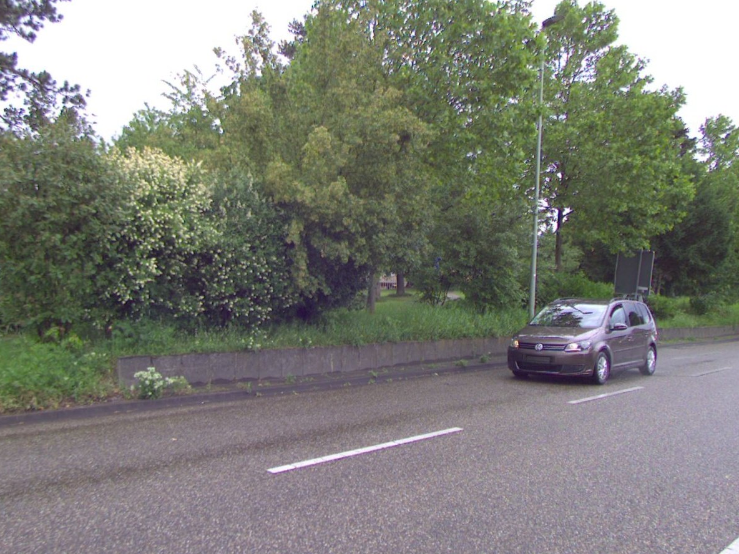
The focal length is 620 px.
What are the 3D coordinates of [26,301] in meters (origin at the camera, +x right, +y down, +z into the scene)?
(-4.89, 0.33, 8.30)

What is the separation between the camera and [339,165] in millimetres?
11966

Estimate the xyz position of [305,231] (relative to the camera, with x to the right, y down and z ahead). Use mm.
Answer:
(-1148, -771, 10990)

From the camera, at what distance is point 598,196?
23.7 m

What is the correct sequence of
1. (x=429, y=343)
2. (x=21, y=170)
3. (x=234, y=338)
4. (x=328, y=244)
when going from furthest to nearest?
(x=429, y=343), (x=328, y=244), (x=234, y=338), (x=21, y=170)

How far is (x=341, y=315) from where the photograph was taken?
519 inches

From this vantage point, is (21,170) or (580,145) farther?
(580,145)

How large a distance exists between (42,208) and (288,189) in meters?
4.02

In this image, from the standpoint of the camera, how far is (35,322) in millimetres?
8340

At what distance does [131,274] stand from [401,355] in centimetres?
602

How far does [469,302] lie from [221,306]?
9092mm

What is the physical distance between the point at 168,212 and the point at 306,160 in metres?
2.83

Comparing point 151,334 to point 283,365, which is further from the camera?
point 283,365

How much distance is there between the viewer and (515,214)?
17.1 m

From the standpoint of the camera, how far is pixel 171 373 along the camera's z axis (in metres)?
8.89

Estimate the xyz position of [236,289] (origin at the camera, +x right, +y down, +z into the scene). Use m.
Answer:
(-2.27, 0.20, 10.40)

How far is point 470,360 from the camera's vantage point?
14.2 meters

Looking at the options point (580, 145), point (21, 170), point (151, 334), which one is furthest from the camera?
point (580, 145)

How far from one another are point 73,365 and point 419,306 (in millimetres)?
8829

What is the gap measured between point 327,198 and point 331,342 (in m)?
2.61

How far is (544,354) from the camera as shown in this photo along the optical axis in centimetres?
1222

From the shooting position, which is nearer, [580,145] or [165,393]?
[165,393]

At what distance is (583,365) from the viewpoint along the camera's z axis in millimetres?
11963
